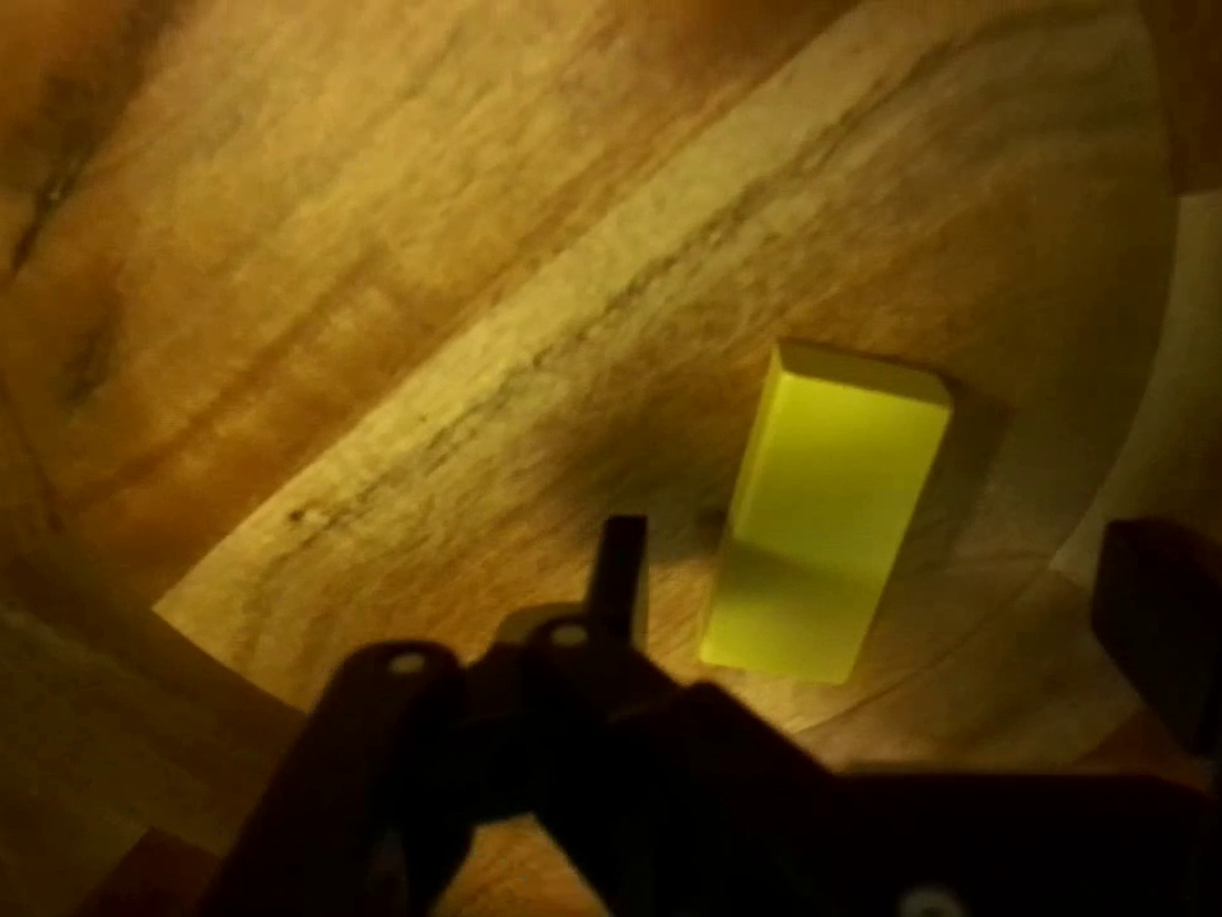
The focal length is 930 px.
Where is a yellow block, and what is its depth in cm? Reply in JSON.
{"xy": [829, 508], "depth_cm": 15.7}
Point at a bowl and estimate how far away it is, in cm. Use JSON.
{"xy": [383, 319], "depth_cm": 15.1}
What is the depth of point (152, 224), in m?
0.140
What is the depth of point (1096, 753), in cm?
17.0
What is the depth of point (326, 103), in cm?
13.5
